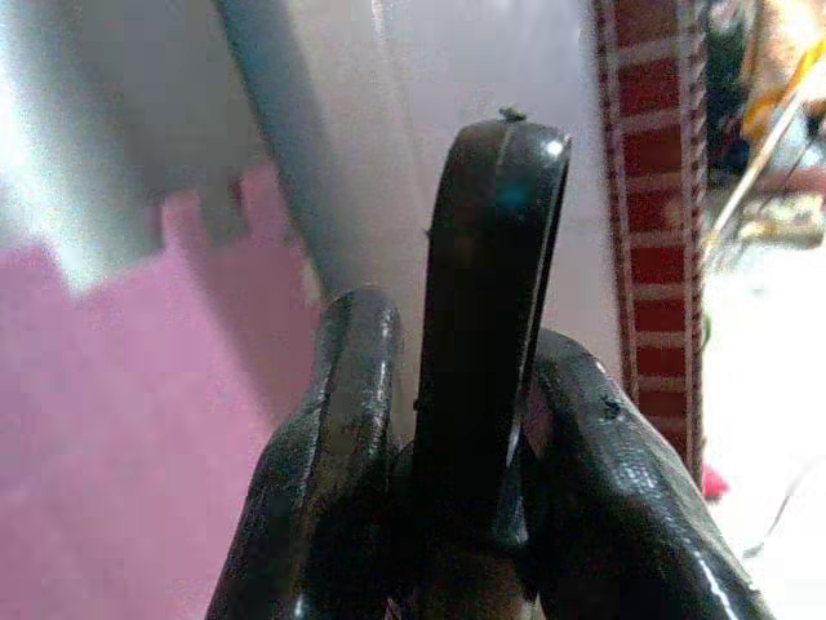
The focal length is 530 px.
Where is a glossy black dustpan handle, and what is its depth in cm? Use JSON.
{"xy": [503, 180], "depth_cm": 5.6}
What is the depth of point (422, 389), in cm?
6.3
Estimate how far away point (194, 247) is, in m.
0.409
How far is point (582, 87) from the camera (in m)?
0.428
